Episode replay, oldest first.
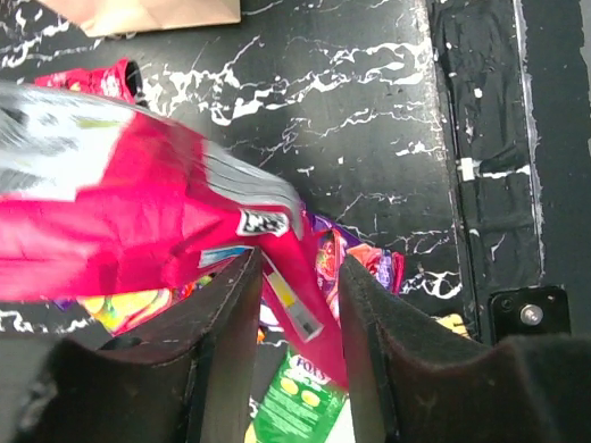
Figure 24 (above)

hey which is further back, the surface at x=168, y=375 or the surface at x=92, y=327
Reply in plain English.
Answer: The surface at x=92, y=327.
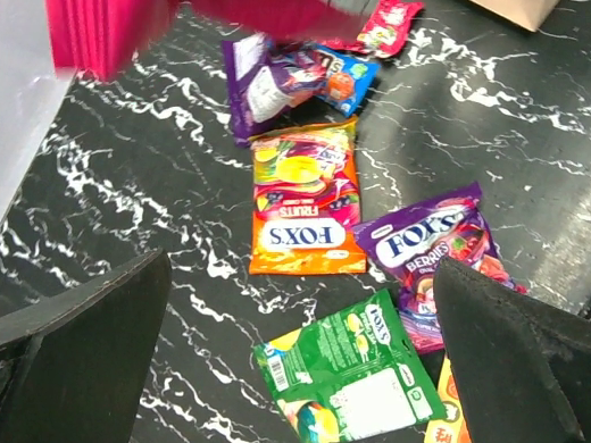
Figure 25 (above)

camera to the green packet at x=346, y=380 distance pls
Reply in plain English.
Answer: Estimated at 469mm.
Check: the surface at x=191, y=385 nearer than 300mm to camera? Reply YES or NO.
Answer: NO
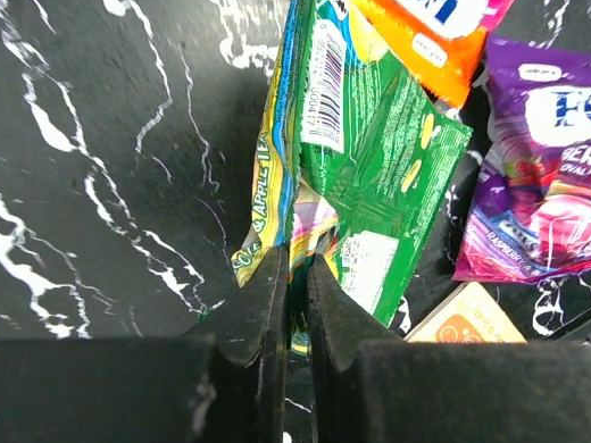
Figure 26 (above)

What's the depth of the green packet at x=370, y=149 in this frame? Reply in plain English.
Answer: 160mm, roughly.
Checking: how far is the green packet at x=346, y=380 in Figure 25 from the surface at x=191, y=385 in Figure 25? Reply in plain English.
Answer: Close to 205mm.
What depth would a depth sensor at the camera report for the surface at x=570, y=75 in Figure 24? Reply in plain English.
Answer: I'd say 386mm.
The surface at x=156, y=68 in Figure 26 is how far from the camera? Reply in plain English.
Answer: I'd say 226mm.
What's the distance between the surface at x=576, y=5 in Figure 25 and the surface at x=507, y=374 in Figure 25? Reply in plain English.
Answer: My estimate is 493mm.
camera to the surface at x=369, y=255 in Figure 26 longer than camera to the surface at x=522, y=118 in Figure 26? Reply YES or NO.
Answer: NO
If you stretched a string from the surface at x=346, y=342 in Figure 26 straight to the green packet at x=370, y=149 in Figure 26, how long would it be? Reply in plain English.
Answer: I get 98mm.
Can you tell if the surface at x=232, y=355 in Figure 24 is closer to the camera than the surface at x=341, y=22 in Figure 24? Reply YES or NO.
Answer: YES
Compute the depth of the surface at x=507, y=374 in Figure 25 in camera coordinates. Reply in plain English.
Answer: 93mm or so.
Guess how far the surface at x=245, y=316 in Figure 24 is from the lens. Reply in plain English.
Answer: Maybe 124mm.
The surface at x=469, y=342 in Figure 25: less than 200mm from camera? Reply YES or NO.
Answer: YES
